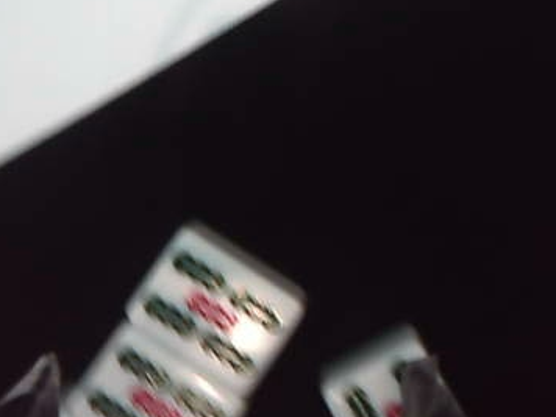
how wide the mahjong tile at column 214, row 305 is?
4.5 cm.

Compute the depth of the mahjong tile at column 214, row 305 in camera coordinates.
21.2 cm.

